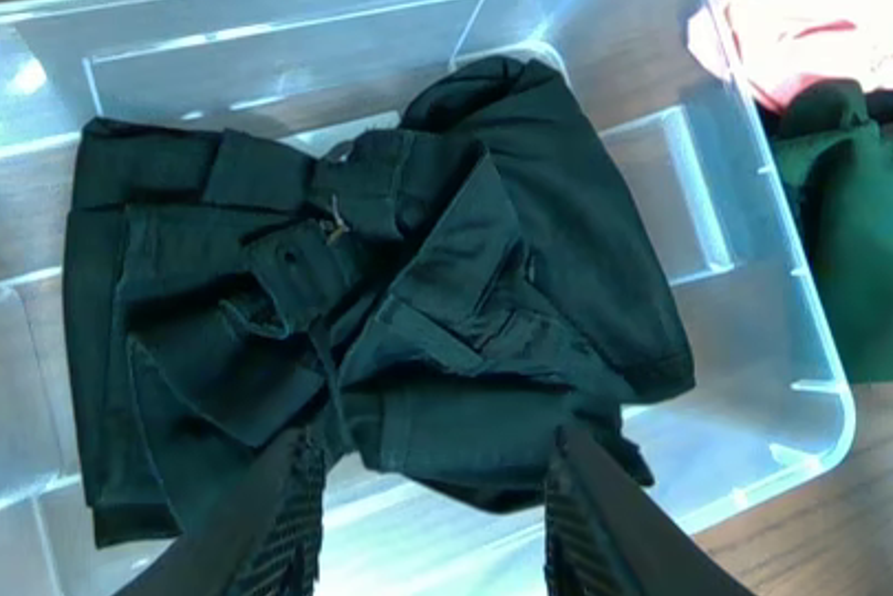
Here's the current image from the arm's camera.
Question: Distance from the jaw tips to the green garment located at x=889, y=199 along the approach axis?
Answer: 11.9 inches from the fingertips.

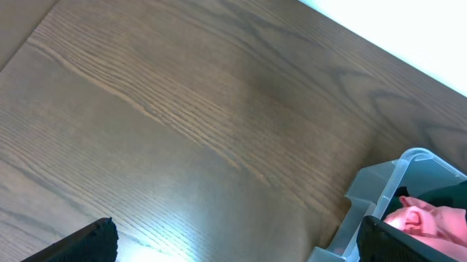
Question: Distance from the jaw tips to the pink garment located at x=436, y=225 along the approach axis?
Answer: 5.4 inches from the fingertips.

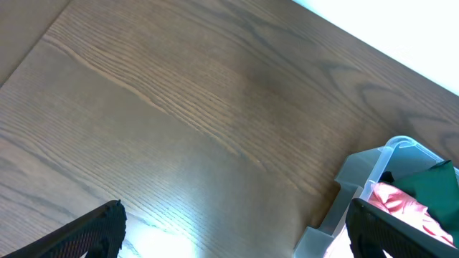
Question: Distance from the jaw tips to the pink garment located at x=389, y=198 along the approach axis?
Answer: 7.4 inches from the fingertips.

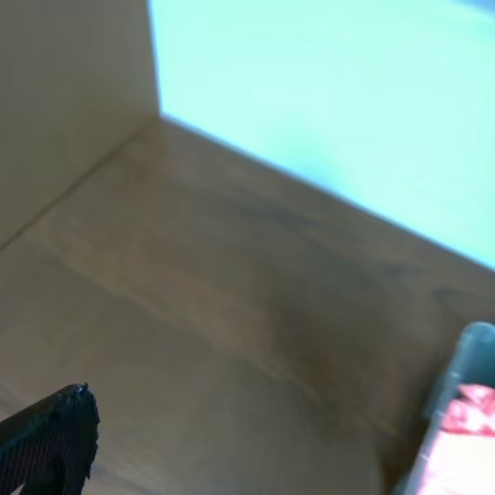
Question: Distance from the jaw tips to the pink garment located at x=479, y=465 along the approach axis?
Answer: 9.1 inches from the fingertips.

